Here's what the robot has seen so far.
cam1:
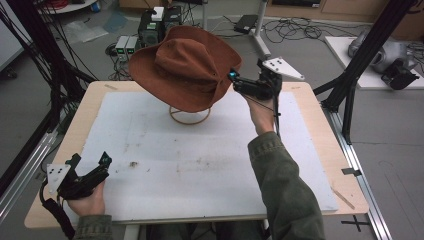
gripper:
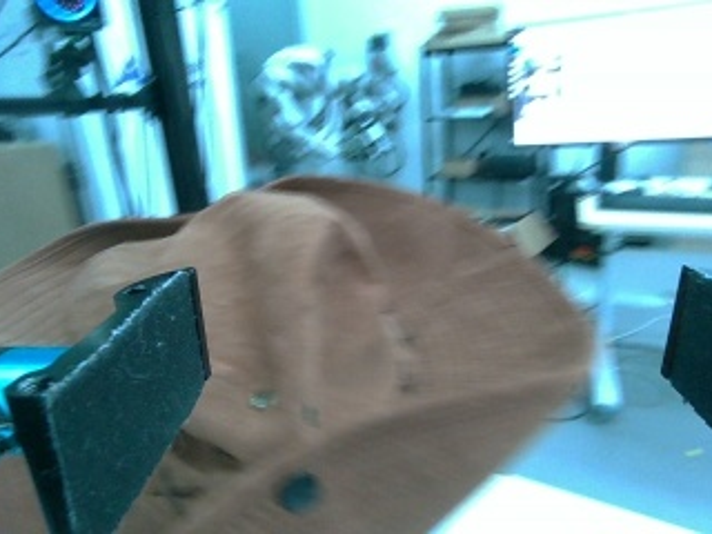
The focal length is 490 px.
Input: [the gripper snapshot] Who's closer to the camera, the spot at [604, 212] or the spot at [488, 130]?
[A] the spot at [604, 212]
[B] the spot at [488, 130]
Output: A
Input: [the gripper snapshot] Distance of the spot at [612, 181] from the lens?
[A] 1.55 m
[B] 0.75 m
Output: A
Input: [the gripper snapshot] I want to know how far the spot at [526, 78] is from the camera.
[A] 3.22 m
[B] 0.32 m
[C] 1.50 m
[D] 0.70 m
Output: C
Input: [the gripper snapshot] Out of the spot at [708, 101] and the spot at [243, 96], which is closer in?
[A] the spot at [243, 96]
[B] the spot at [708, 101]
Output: B
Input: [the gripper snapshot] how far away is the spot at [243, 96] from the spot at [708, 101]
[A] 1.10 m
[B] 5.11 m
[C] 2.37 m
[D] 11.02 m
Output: C
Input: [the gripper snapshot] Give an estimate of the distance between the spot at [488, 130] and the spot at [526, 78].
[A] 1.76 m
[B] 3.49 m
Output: A
